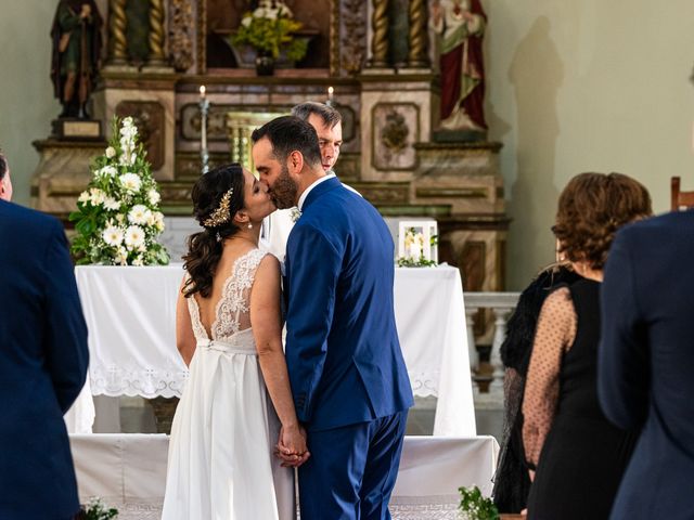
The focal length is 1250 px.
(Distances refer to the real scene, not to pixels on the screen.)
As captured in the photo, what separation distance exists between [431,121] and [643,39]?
233 cm

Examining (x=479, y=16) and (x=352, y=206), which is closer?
(x=352, y=206)

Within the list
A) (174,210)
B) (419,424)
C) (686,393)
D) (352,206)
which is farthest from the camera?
(174,210)

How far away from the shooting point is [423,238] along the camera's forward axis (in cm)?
663

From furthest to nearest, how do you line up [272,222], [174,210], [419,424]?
1. [174,210]
2. [419,424]
3. [272,222]

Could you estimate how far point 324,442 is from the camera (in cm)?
355

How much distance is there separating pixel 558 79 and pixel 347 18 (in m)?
2.16

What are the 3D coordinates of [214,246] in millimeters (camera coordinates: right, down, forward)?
(-393, -40, 3701)

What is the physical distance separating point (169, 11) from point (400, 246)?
251 inches

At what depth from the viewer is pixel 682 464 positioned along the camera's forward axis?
228cm

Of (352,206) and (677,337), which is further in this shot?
(352,206)

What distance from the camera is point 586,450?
8.96ft

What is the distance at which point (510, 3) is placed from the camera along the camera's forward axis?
1245 centimetres

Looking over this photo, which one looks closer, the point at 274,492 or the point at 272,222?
the point at 274,492

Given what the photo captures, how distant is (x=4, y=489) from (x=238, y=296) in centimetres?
109

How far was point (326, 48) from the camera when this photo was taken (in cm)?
1254

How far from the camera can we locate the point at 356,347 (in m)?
3.57

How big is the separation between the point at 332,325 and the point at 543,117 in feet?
29.0

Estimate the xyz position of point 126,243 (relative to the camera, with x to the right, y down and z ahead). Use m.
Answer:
(-1.14, -0.09, 6.43)

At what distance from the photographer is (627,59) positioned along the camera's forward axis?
10.7m

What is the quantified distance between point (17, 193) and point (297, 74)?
2.98 meters

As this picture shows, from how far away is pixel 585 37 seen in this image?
11477 millimetres

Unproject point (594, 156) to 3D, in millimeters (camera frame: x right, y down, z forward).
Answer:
(2217, -927, 11188)
